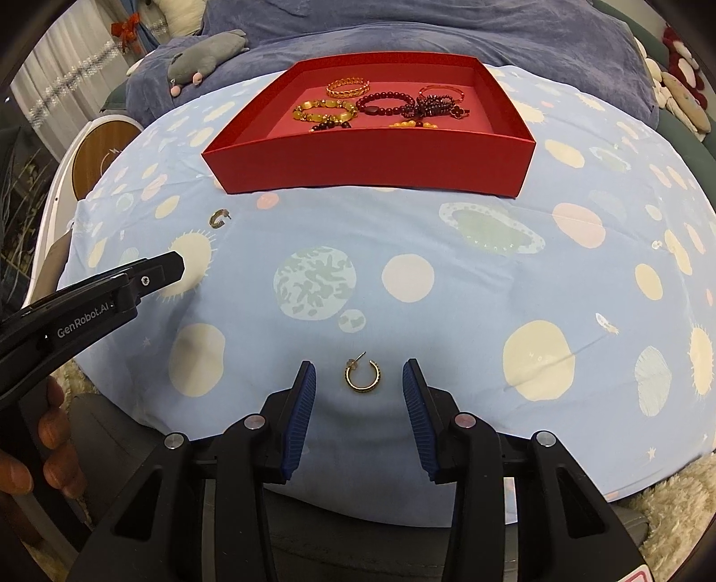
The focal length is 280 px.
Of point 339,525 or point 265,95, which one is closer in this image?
point 339,525

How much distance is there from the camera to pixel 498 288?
0.143 metres

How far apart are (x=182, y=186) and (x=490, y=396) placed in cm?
33.7

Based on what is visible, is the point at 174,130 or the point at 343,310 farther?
the point at 174,130

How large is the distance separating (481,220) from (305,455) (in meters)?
0.173

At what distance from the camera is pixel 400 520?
101 millimetres

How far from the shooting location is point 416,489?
10.6cm

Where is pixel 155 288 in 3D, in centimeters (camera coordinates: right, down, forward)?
(-11.1, -0.7, 12.1)

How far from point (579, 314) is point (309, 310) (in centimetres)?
16.2

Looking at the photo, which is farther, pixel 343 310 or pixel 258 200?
pixel 258 200

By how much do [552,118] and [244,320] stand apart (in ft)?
1.287

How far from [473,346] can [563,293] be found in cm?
7.1

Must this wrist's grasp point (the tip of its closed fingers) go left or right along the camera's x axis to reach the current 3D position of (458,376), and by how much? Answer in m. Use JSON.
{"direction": "right", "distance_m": 0.047}

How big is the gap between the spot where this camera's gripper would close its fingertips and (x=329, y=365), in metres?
0.019

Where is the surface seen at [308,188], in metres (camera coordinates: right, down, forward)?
(-0.040, -0.087, 0.199)

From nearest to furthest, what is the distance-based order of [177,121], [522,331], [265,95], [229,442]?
1. [229,442]
2. [522,331]
3. [265,95]
4. [177,121]

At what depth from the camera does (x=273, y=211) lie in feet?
0.638

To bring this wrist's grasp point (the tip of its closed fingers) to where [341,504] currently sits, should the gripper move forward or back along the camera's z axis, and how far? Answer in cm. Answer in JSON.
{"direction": "back", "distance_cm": 2.1}

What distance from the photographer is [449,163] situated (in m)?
0.156

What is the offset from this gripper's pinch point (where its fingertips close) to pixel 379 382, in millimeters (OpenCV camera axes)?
(8, 3, 2)

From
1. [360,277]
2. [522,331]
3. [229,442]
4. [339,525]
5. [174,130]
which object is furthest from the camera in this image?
[174,130]

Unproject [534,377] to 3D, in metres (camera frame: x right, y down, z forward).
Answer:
(0.090, 0.039, 0.119)

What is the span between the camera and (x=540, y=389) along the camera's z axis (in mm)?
115

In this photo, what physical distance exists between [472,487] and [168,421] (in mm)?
172

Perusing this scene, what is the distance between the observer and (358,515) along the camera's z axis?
105 mm

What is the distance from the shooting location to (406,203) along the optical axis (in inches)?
7.05

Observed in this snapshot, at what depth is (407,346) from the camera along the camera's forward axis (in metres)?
0.137
